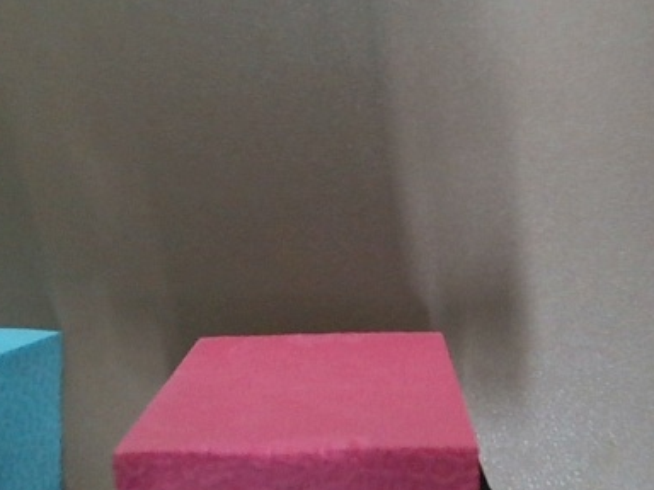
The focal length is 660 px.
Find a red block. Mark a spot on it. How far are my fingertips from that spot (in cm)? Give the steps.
Where the fingertips would meet: pixel (318, 456), depth ≈ 16.4 cm
Red block: pixel (298, 470), depth ≈ 10.5 cm
Forward = object depth − fingertip depth = 10.5 − 16.4 = -5.9 cm
Right of the fingertips ≈ 0.1 cm
Down from the fingertips ≈ -1.9 cm
Total distance = √(forward² + right² + down²) = √((-5.9)² + 0.1² + (-1.9)²) = 6.2 cm
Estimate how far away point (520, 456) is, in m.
0.176
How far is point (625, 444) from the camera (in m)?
0.174
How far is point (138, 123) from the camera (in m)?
0.181
